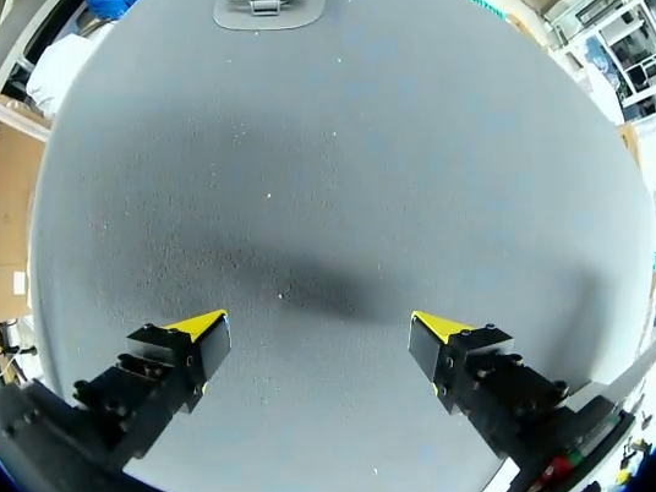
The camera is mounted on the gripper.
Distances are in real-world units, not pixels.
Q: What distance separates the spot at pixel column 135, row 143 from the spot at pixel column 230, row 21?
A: 10.7cm.
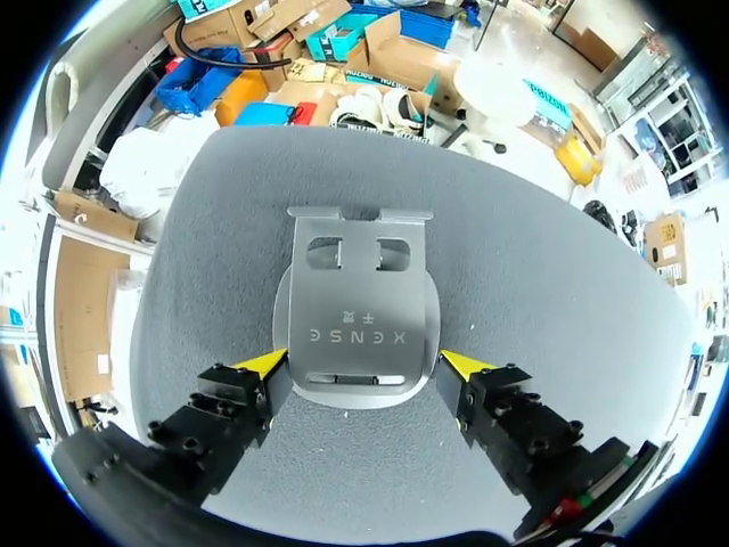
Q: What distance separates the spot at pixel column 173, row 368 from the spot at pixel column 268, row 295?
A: 8.8cm.
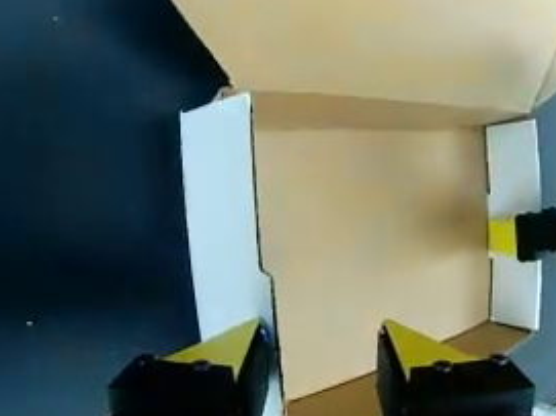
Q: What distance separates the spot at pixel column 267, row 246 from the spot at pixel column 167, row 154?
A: 6.0cm.
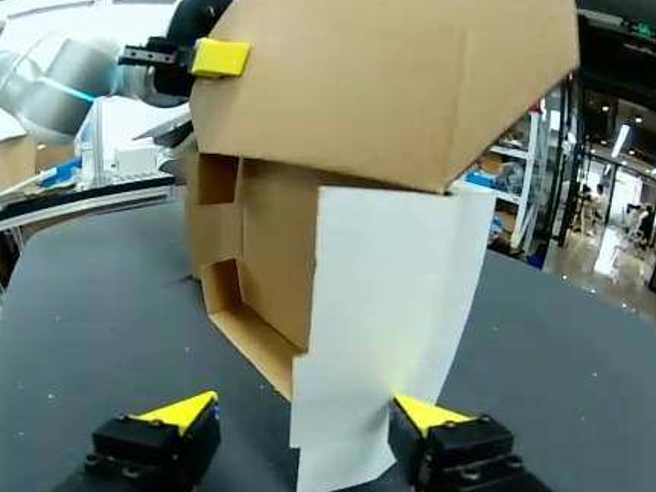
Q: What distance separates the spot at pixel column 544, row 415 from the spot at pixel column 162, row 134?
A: 236.3cm.
